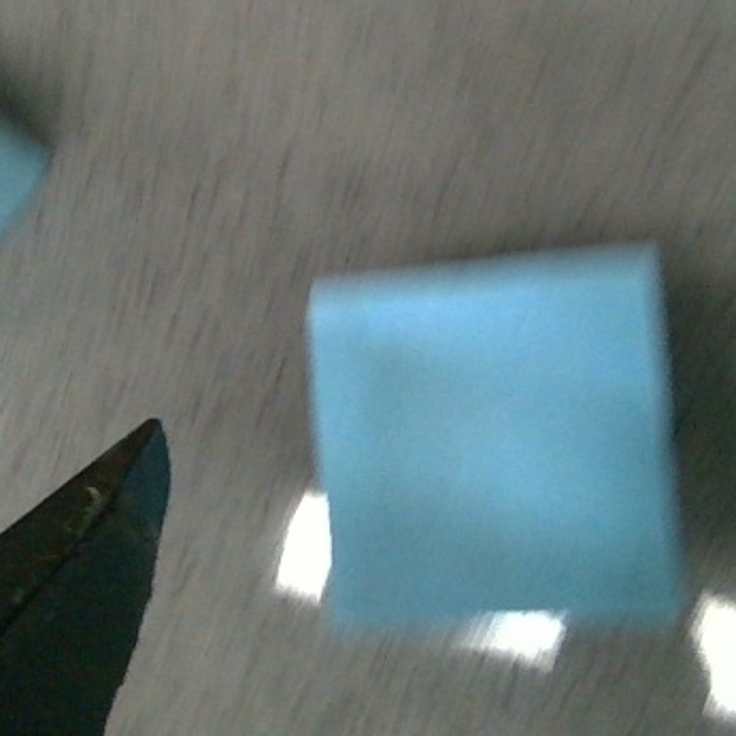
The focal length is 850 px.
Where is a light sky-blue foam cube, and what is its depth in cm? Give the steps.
Location: (494, 392)
Opposite edges: (318, 455), (670, 434)
Span in the image = sqrt((670 - 318)**2 + (455 - 434)**2) = 353 px
Physical span ~ 5.6 cm
Distance from the camera = focal length * physical span / span in the image = 850 * 5.6 / 353 = 13.5 cm
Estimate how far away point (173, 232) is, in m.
0.21
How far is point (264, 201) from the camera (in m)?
0.21
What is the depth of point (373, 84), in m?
0.21
